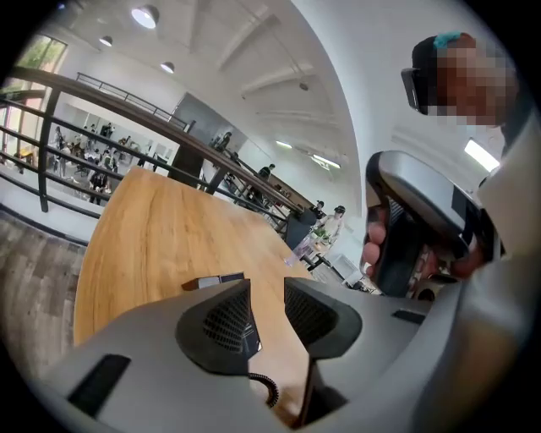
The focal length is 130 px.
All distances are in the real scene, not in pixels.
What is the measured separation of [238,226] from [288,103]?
187.50 inches

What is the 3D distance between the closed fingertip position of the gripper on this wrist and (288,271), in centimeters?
59.1

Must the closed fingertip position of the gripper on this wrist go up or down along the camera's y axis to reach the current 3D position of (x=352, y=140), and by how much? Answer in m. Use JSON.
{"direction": "up", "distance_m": 1.038}

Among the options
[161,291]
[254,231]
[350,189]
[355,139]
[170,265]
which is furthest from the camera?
[350,189]

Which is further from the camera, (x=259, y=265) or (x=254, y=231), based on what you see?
(x=254, y=231)

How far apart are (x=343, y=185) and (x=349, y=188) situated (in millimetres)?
260

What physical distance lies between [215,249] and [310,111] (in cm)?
450.0

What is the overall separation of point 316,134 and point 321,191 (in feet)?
7.524

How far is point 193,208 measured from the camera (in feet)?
1.696

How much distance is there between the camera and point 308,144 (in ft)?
15.898

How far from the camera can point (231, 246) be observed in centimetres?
49.4

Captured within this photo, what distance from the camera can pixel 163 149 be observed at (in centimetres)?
414.3

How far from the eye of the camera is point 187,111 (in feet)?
13.127

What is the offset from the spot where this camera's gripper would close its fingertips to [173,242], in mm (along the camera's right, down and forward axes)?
(-281, 21, 201)

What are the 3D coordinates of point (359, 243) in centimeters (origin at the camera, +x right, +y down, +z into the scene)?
(322.4, 98.0, 392.3)

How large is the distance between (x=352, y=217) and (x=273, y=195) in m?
4.310

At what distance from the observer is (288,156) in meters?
5.851

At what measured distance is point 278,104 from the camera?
3.770m

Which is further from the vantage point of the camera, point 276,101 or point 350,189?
point 350,189

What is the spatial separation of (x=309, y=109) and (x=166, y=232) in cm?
454.4

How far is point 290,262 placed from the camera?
0.706 meters

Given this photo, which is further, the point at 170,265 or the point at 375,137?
the point at 375,137

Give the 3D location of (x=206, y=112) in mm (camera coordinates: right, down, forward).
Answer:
(-2848, -4742, 4507)

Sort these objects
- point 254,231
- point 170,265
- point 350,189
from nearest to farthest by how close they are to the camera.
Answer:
point 170,265 < point 254,231 < point 350,189

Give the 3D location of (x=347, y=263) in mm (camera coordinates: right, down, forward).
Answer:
(2751, 1661, 3939)

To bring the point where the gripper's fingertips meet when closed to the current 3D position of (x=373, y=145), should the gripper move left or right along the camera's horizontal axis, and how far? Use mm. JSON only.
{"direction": "right", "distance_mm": 1767}

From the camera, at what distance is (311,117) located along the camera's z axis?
3.318 meters
